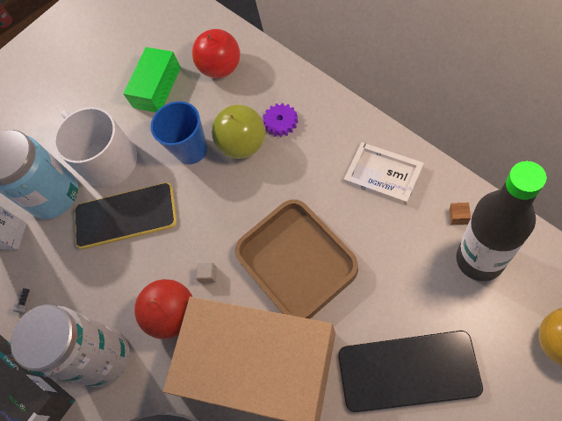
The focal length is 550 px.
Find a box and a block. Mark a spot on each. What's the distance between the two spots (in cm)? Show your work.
Box: at (252, 360), depth ≈ 62.0 cm
Block: at (152, 79), depth ≈ 83.5 cm
Offset in the image plane ≈ 40.5 cm
Depth offset = 83.5 - 62.0 = 21.5 cm
Distance = √(offset in the image plane² + depth offset²) = √(40.5² + 21.5²) = 45.9 cm
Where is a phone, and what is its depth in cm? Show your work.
Position in the image: (409, 371)
Opposite edges: (342, 380), (476, 362)
Size in the image = √((476 - 342)² + (380 - 362)²) = 135 px
Real size ≈ 15.7 cm
Depth = focal length × real size / size in the image = 550 × 15.7 / 135 = 64.0 cm
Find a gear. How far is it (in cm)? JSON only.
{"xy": [282, 124], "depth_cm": 79.9}
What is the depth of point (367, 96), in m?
1.359
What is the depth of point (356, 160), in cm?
75.9
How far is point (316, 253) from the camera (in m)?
0.723
